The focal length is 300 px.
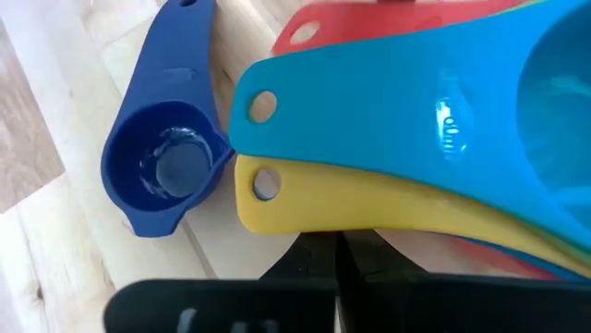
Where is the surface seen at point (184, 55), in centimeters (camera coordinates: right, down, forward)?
(-5.5, -5.3, 14.0)

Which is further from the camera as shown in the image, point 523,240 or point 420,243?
point 420,243

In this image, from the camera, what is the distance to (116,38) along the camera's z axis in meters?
0.174

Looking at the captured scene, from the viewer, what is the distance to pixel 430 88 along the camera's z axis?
7.0 centimetres

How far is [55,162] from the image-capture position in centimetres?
15.7

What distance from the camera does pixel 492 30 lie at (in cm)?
6.7

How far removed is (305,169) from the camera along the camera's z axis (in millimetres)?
84

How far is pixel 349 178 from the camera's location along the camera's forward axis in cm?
7.9

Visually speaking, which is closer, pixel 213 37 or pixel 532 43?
pixel 532 43

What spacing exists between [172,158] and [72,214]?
6.0cm

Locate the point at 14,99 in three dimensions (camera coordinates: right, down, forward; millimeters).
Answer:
(-167, -40, 172)

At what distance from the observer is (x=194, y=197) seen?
11.7 cm

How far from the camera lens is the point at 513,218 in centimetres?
6.4

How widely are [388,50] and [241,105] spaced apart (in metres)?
0.045

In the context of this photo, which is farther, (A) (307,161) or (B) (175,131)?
(B) (175,131)

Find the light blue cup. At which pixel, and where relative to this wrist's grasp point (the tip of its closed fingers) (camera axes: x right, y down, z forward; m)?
(434, 110), offset (0.020, -0.032, -0.040)

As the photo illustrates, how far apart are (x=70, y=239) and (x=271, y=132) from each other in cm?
12.7

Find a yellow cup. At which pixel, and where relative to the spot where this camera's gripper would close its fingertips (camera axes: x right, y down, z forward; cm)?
(370, 208), offset (0.7, -0.8, -3.2)
